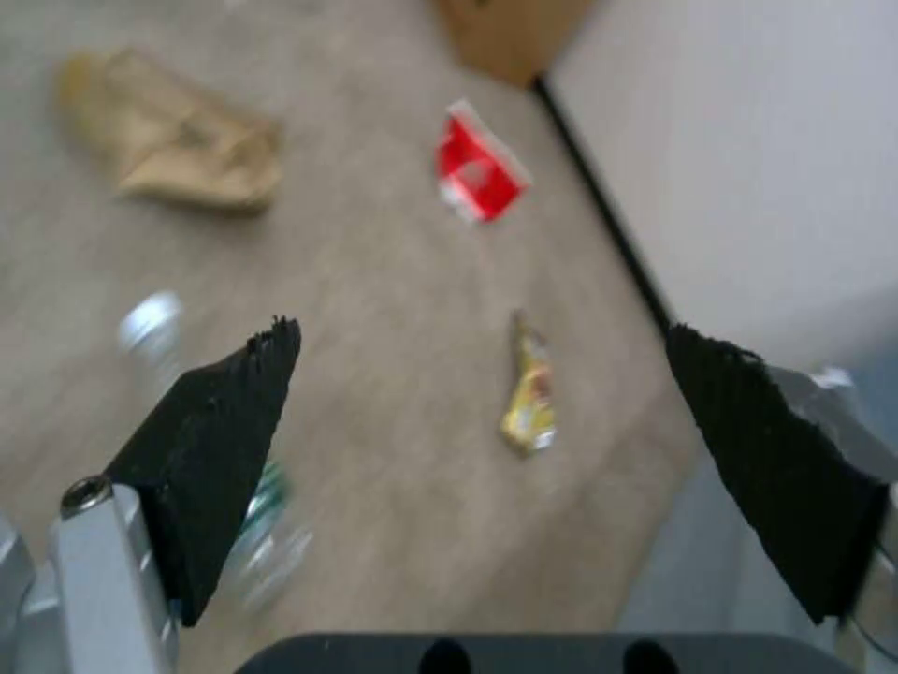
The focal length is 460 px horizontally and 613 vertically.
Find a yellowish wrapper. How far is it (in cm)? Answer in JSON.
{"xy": [529, 398], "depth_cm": 63.7}
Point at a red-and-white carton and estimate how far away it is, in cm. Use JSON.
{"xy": [477, 168], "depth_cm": 75.4}
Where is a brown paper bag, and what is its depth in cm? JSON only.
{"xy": [173, 140], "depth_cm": 40.3}
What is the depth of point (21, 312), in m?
0.313
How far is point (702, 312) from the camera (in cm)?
112.1
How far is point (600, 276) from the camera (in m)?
1.053
